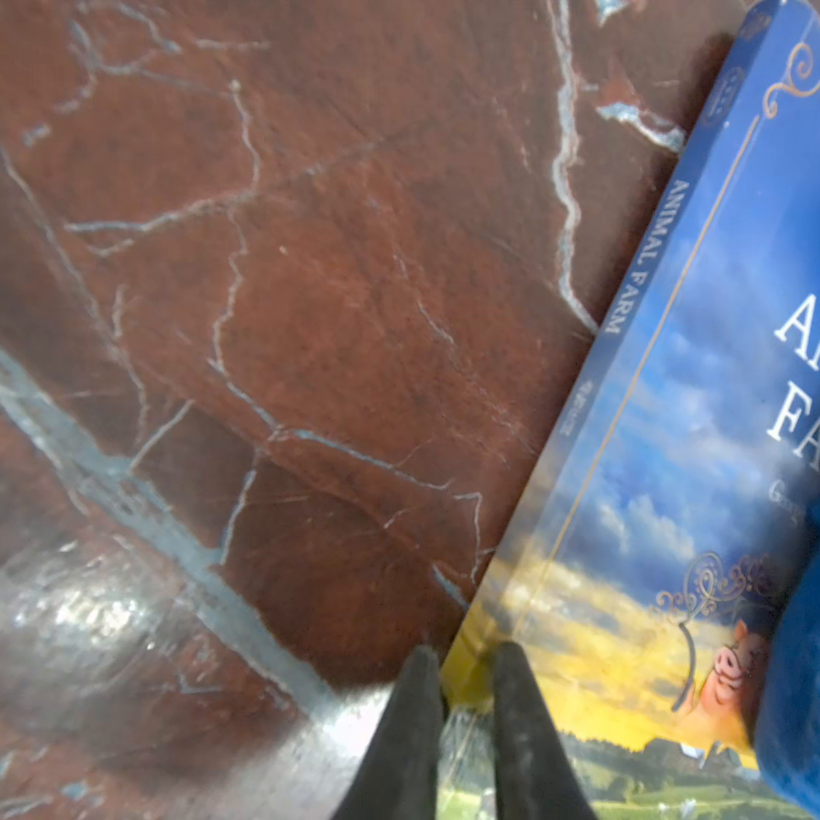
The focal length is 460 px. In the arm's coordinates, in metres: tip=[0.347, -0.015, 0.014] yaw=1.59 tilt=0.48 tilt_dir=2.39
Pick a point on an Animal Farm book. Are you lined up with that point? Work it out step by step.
Animal Farm book: at (663, 460)
Where the gripper would land: (465, 665)
Error right in the picture ≈ 0.047 m
Error up in the picture ≈ 0.037 m
Picture right, in the arm's axes = (cos(yaw), sin(yaw)) = (cos(1.59), sin(1.59)) = (-0.019, 1.000)
Picture up, in the arm's axes = (-sin(yaw), cos(yaw)) = (-1.000, -0.019)
Move = error right · picture right + error up · picture up = 0.047 · (-0.019, 1.000) + 0.037 · (-1.000, -0.019) = (-0.038, 0.046) m
Goal = tip + move = (0.347, -0.015) + (-0.038, 0.046) = (0.309, 0.031) m
Distance to move = √((-0.038)² + 0.046²) = 0.060 m
Lined up (within 0.02 m)? 0.060 ≥ 0.02, so no
